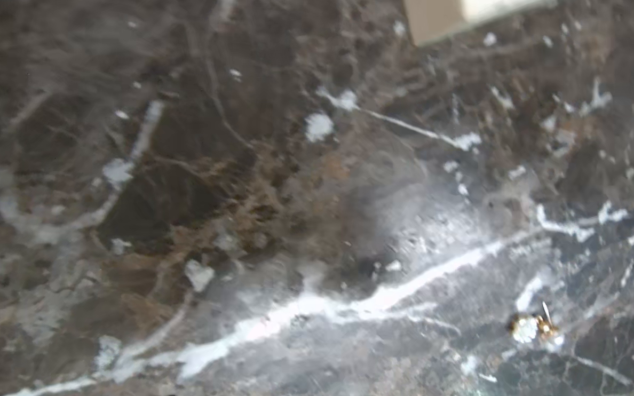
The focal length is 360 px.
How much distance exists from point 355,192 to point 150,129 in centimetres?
6.8

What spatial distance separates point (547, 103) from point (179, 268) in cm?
14.8

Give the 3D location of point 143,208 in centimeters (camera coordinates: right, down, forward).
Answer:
(-5.5, 0.4, 12.2)

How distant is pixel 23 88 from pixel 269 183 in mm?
72

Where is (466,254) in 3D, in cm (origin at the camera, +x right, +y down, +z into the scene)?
(6.1, 2.2, 14.1)

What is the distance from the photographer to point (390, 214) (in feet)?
0.437

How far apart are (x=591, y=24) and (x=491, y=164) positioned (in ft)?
0.202

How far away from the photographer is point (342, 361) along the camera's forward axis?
0.142m

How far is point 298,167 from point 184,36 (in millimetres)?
50

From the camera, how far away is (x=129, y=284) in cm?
12.6

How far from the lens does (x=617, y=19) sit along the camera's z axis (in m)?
0.130

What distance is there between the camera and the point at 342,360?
0.467 ft

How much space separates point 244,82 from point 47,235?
0.247 feet

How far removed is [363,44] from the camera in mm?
121

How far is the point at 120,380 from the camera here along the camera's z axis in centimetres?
13.2

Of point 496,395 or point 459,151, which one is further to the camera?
point 496,395

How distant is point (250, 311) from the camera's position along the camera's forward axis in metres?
0.133

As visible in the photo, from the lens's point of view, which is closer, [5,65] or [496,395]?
[5,65]

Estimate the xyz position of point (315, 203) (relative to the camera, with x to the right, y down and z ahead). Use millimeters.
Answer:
(0, 2, 129)

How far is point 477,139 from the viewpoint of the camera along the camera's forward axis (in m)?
0.132

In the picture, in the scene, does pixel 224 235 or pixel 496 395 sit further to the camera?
pixel 496 395
